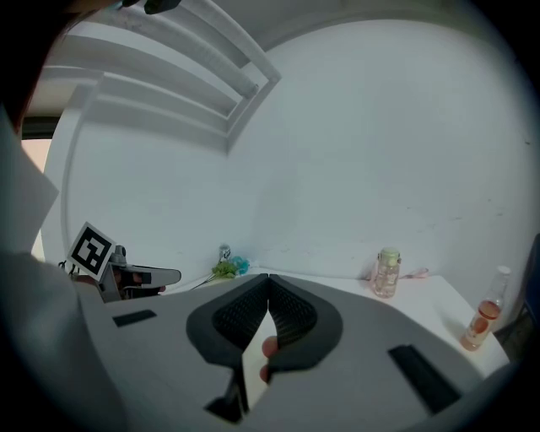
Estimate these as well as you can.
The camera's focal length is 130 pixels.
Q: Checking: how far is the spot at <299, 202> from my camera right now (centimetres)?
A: 64.0 centimetres
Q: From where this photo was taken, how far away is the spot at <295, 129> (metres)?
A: 0.617 metres
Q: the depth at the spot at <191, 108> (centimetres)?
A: 64.8 centimetres
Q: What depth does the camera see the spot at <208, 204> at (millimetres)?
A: 762 millimetres
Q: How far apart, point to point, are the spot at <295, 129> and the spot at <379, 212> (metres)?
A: 0.582 metres
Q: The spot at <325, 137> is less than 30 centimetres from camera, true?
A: no
